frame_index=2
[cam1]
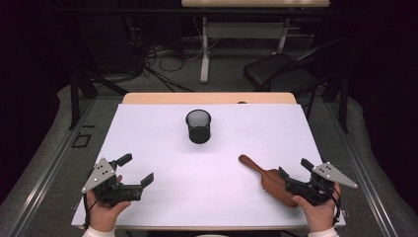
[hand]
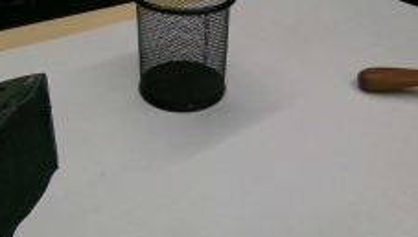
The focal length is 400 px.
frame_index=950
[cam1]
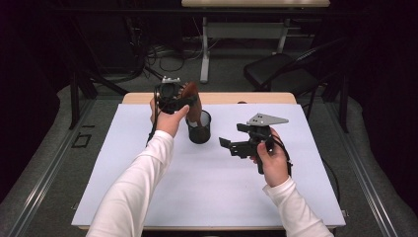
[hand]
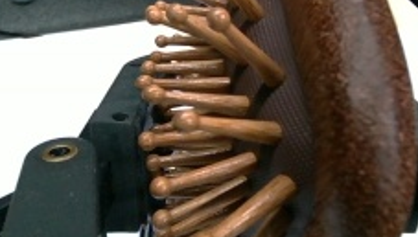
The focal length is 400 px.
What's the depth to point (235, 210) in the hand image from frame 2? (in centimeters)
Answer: Somewhere near 27.4 centimeters.
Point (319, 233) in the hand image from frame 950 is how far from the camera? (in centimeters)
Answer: Depth: 6.4 centimeters.
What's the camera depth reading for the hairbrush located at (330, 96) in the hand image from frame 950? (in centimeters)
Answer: 6.2 centimeters.
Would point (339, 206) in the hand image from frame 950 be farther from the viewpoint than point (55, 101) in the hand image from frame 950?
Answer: no
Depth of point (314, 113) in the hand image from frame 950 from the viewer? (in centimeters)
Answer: That's 6.5 centimeters.
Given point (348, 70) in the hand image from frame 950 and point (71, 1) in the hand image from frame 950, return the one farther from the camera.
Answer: I'd go with point (71, 1) in the hand image from frame 950.
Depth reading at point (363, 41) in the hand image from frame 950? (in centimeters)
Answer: 6.1 centimeters from the camera.
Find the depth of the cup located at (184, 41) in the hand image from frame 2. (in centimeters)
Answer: Maybe 31.7 centimeters.
